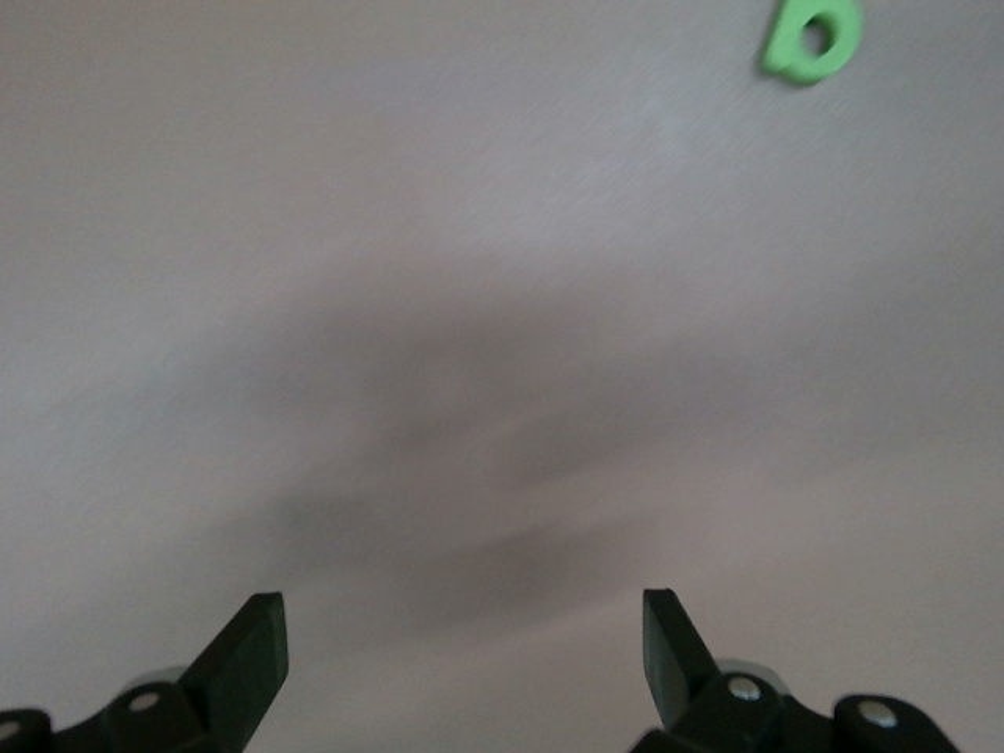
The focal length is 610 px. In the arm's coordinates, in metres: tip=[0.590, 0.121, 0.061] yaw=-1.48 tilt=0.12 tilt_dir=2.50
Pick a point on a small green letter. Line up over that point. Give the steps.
Small green letter: pixel (800, 69)
Where the gripper would land: (488, 501)
Offset right in the image: about 0.103 m
Offset up in the image: about 0.148 m
Image right, in the arm's axes = (cos(yaw), sin(yaw)) = (cos(-1.48), sin(-1.48)) = (0.091, -0.996)
Image up, in the arm's axes = (-sin(yaw), cos(yaw)) = (0.996, 0.091)
Move = offset right * image right + offset up * image up = 0.103 * (0.091, -0.996) + 0.148 * (0.996, 0.091) = (0.157, -0.089) m
Target = tip + move = (0.590, 0.121) + (0.157, -0.089) = (0.747, 0.032) m
Length of the move = sqrt(0.157^2 + (-0.089)^2) = 0.180 m
Already lined up (within 0.02 m)? 0.180 >= 0.02, so no
